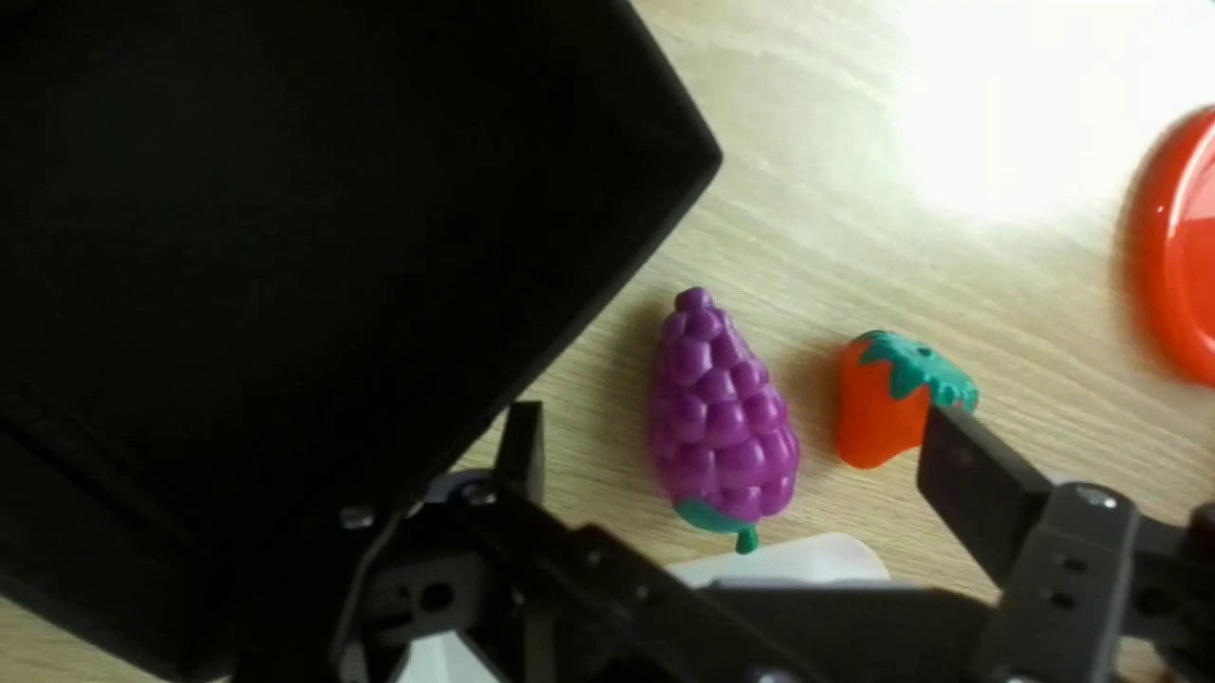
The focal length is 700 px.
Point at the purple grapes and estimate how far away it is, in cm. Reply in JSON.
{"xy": [727, 428], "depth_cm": 20.5}
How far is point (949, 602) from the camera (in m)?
0.093
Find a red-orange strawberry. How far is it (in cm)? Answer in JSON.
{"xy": [873, 417], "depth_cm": 23.7}
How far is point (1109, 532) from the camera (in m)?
0.103
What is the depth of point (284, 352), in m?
0.190
